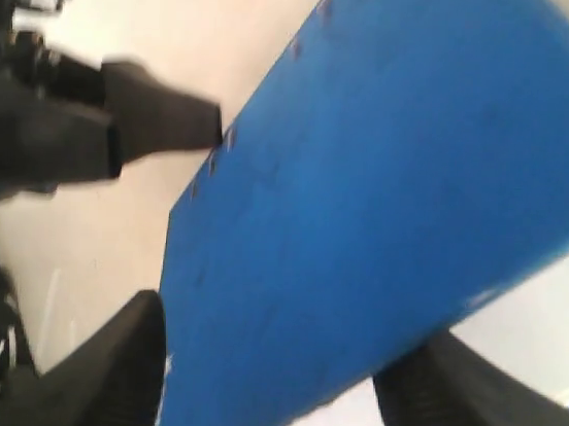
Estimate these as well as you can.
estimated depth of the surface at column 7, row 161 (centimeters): 17.6
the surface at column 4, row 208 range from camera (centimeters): 73.3
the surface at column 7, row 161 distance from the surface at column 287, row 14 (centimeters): 15.1
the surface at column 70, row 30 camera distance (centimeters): 56.6
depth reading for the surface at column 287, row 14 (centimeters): 25.4
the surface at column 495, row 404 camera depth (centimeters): 7.2
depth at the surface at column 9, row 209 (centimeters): 70.3
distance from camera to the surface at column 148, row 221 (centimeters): 35.2
